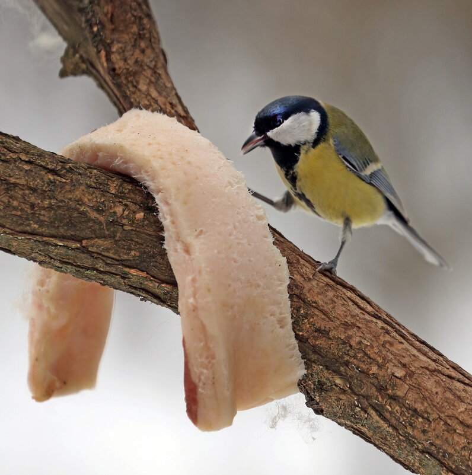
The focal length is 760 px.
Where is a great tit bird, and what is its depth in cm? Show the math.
Position in the image: (330, 170)
Edges: (264, 108), (449, 268)
Size in pixels = sqrt((449 - 264)^2 + (268 - 108)^2) = 245 px
Real size: about 12.3 cm
Depth = focal length * real size / size in pixels = 760 * 12.3 / 245 = 38.2 cm
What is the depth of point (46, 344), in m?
0.318
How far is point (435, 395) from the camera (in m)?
0.301
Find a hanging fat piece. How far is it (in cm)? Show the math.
Position in the image: (211, 264)
Edges: (147, 112), (265, 401)
Size in pixels = sqrt((265 - 147)^2 + (401 - 112)^2) = 312 px
Real size: about 11.8 cm
Depth = focal length * real size / size in pixels = 760 * 11.8 / 312 = 28.7 cm
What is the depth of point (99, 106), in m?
0.477
